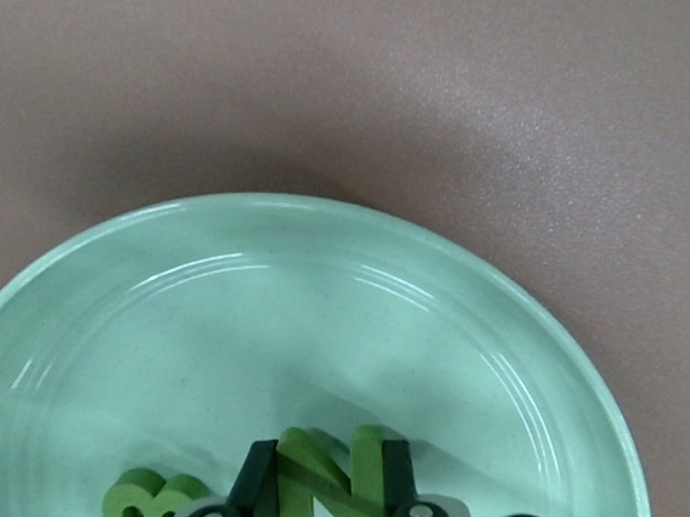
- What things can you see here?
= A plate, green letter-like pieces, gripper fingers, a brown surface
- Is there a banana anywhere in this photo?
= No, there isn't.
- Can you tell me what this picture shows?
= A robot gripper's dark fingers are around a green N-shaped piece over a pale green plate on a brownish surface, with another curvy green piece nearby.
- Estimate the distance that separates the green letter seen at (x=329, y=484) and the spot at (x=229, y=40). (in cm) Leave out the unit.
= 12.2
